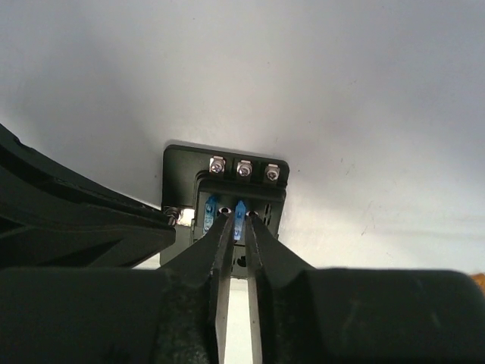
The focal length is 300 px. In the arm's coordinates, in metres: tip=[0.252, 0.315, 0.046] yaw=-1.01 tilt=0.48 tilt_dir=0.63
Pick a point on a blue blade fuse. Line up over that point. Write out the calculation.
Blue blade fuse: pixel (239, 208)
Going straight down, the gripper lands at: (234, 211)
Offset right in the image ≈ 0.003 m
Offset up in the image ≈ 0.001 m
Image right, in the arm's axes = (cos(yaw), sin(yaw)) = (cos(-1.01), sin(-1.01)) = (0.532, -0.847)
Image up, in the arm's axes = (-sin(yaw), cos(yaw)) = (0.847, 0.532)
Move = offset right · image right + offset up · image up = 0.003 · (0.532, -0.847) + 0.001 · (0.847, 0.532) = (0.002, -0.002) m
New position = tip + move = (0.252, 0.315) + (0.002, -0.002) = (0.254, 0.313) m
Distance to move = √(0.002² + (-0.002)²) = 0.003 m
Lined up before the move (within 0.02 m)? 0.003 < 0.02, so yes
